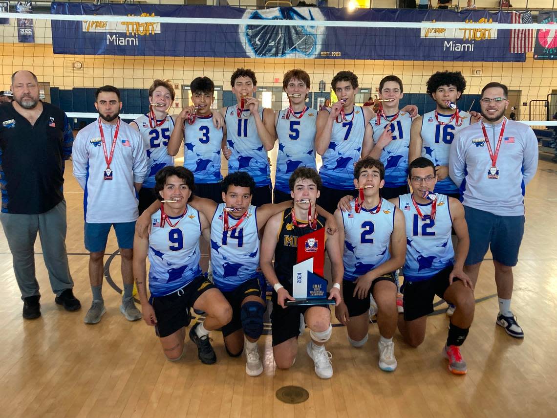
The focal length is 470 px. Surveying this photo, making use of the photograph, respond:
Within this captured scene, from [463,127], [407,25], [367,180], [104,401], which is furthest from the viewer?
[407,25]

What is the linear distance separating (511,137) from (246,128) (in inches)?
87.0

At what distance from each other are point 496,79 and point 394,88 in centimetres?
1640

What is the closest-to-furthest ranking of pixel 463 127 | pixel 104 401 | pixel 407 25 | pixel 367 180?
pixel 104 401 < pixel 367 180 < pixel 463 127 < pixel 407 25

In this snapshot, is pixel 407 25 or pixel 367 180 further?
pixel 407 25

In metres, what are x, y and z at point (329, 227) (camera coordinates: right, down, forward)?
(0.36, 0.13, 3.30)

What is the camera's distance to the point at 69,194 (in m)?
9.21

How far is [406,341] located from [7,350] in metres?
2.98

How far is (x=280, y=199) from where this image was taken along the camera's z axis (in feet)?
14.2

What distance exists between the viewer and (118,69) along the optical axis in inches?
701

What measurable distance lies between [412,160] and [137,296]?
2.84m

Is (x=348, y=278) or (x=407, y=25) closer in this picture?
(x=348, y=278)

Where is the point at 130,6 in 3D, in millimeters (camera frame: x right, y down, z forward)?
(-3969, -5415, 12461)

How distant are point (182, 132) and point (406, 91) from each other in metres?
15.5

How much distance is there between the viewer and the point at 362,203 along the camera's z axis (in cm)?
343

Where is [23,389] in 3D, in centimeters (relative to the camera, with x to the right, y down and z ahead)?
(-160, 113, 292)

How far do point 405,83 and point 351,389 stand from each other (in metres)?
16.6

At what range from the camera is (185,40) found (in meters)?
13.1

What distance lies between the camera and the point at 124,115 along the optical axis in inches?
249

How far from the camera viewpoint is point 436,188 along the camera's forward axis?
13.5ft

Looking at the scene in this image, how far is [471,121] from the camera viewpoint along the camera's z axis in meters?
4.07

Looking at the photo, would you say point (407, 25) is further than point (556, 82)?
No

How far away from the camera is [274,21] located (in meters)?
4.88
